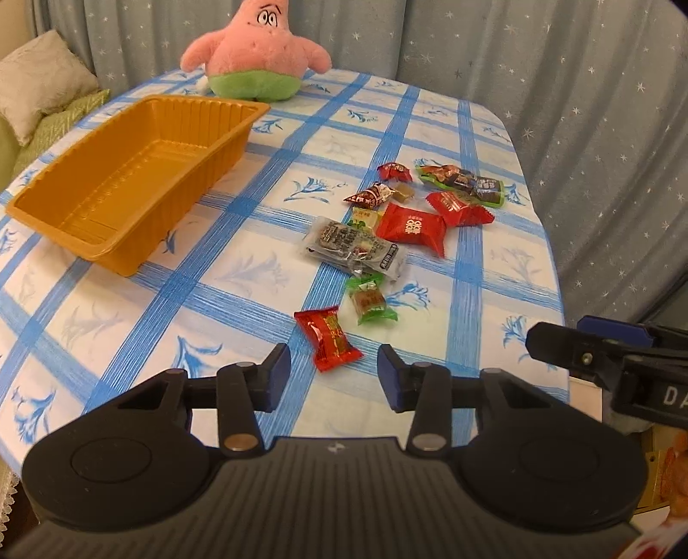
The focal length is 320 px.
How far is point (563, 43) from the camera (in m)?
0.462
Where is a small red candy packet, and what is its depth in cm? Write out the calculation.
Location: (329, 338)
Edge pixels: (317, 309), (341, 365)
Size in the image = √((341 - 317)² + (365 - 309)²) = 61 px
Physical size ≈ 4.2 cm
Distance from the camera = focal length × physical size / size in the image = 320 × 4.2 / 61 = 22.0 cm
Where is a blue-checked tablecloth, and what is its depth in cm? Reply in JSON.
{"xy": [241, 274], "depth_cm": 25.5}
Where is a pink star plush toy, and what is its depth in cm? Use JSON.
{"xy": [256, 51], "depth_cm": 37.7}
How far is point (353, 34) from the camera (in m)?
0.575
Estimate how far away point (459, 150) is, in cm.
43.0
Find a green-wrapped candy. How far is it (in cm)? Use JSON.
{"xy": [368, 299], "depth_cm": 23.4}
